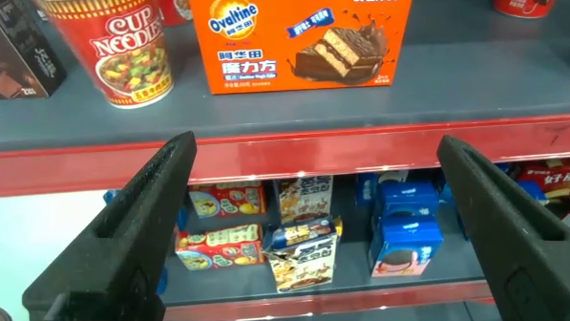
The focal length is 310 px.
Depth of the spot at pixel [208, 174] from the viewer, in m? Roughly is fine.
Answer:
0.28 m
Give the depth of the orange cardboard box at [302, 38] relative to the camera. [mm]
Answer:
264 mm
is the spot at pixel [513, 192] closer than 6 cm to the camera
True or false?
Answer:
false
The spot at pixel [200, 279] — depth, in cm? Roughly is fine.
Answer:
60 cm
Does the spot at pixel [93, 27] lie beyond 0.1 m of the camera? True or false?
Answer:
true
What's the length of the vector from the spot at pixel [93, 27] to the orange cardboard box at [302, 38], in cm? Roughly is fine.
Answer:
16 cm
